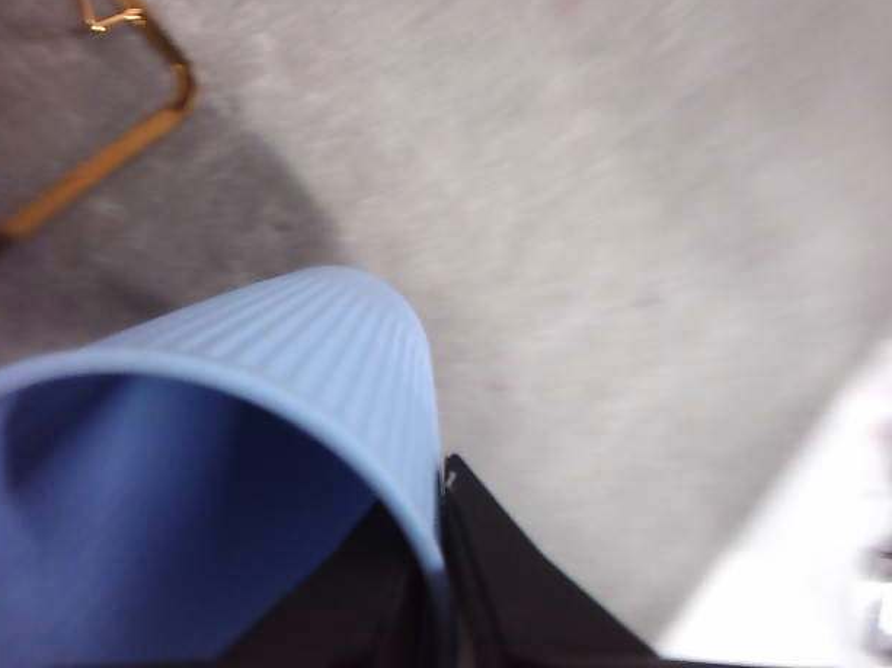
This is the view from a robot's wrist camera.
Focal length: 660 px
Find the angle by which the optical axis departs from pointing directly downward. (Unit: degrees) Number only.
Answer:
23
